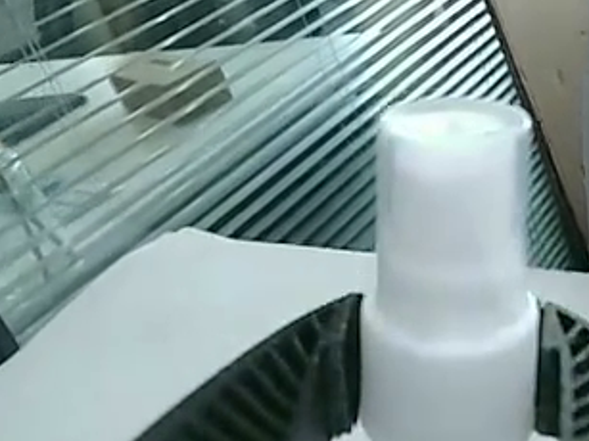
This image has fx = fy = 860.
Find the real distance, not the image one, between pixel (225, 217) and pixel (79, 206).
The distance is about 17.7 cm.
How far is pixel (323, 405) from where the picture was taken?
It's about 11.9 cm away.
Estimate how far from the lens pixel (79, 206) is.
Roughly 89.1 cm.
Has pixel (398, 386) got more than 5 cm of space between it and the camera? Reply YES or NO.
YES
